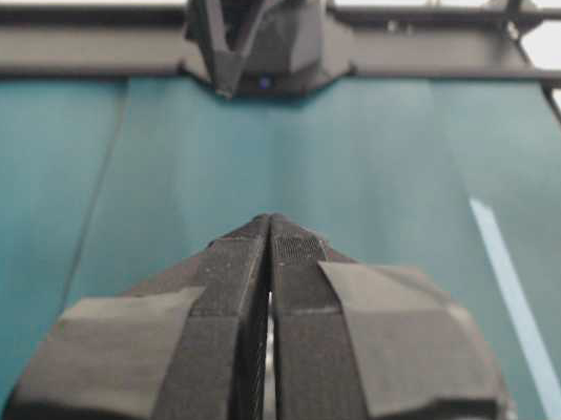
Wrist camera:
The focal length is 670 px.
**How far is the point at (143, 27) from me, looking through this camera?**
The point at (143, 27) has a depth from the camera of 85 cm.

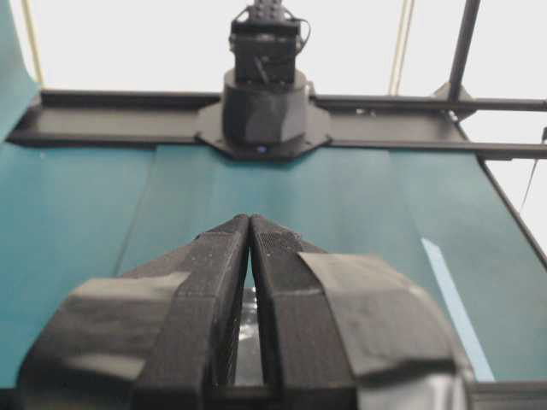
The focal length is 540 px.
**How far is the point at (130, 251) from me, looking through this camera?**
The point at (130, 251) has a depth from the camera of 57 cm.

